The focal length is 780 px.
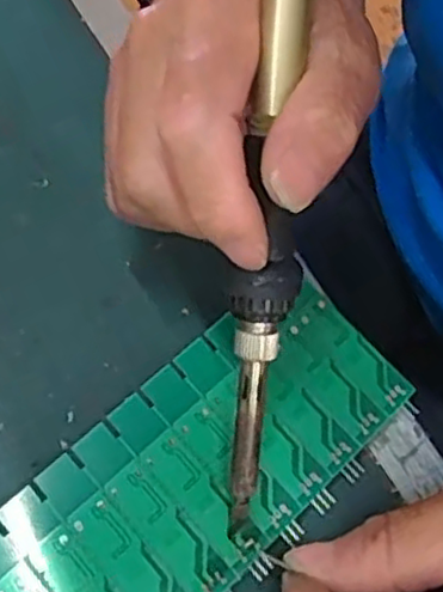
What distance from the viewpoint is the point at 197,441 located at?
256 mm

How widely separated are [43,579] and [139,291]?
101 millimetres

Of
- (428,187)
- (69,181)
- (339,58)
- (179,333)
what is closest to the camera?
(339,58)

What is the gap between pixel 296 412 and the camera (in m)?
0.264

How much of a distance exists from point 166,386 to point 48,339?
50mm

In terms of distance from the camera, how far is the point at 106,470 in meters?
0.250

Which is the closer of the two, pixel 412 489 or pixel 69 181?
pixel 412 489

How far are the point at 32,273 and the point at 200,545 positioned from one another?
0.378 ft

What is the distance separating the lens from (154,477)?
0.823 ft

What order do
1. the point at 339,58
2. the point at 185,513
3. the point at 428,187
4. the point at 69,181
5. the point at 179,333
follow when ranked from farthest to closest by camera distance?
the point at 428,187 → the point at 69,181 → the point at 179,333 → the point at 185,513 → the point at 339,58

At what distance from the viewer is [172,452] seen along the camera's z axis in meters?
0.254

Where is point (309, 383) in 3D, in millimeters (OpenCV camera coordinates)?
(30, 29, 267)

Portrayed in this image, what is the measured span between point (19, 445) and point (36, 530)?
0.108 feet

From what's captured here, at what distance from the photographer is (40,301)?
28.8cm

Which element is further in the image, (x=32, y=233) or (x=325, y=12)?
(x=32, y=233)

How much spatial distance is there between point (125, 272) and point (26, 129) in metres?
0.081

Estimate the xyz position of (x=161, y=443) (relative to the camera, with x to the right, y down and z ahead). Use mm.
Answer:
(-19, 46, 255)

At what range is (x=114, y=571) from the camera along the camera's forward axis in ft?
0.789

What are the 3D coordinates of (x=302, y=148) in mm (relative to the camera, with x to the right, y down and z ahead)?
(21, -37, 196)

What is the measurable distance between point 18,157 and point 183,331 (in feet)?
0.336

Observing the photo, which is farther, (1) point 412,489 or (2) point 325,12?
(1) point 412,489

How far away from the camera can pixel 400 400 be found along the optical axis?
10.50 inches

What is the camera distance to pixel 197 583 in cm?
24.2
